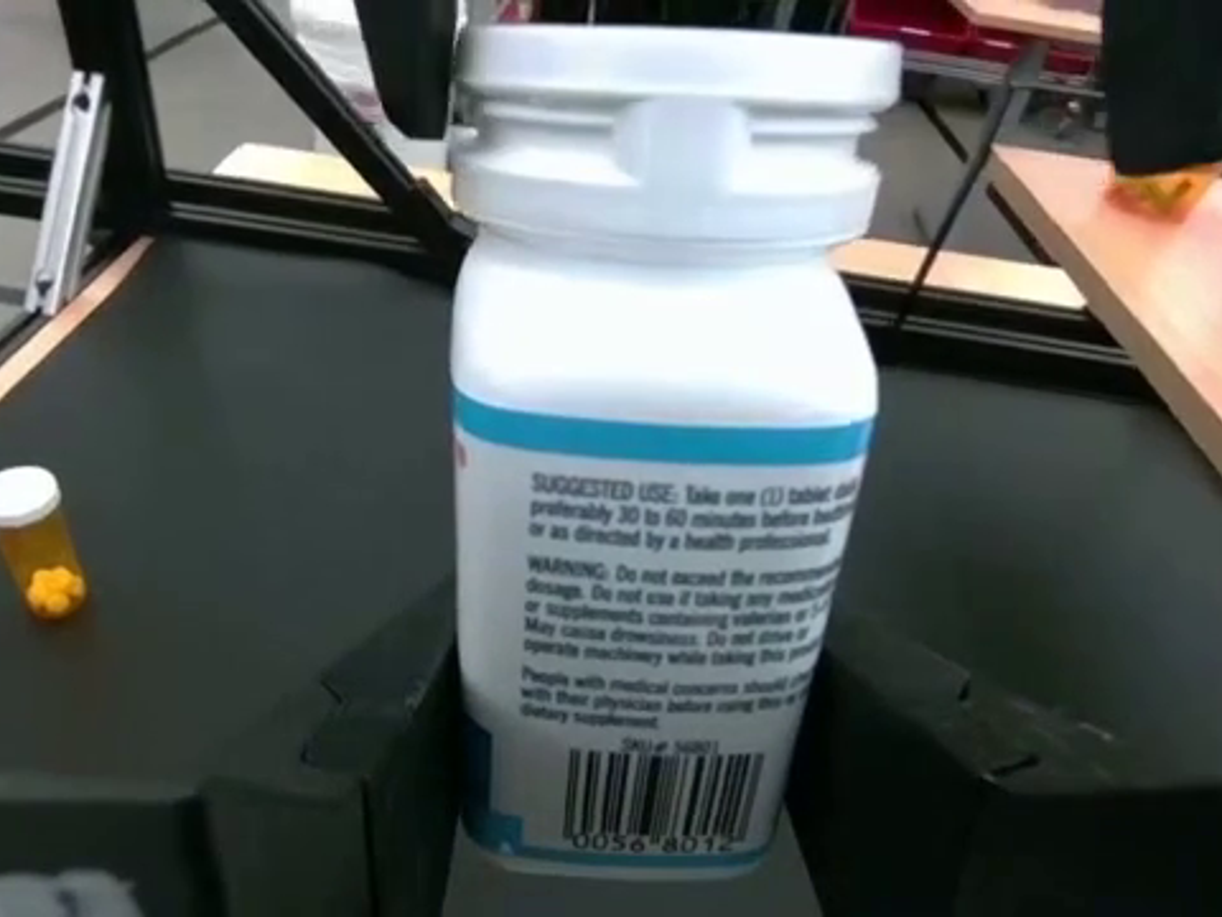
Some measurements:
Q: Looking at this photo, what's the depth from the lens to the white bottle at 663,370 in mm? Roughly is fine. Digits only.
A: 68
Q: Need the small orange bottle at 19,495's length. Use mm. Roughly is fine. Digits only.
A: 64
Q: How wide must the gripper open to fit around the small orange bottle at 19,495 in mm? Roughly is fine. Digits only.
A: 25
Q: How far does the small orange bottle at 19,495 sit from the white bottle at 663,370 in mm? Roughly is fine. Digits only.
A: 306
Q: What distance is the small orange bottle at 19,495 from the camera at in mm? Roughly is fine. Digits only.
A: 300
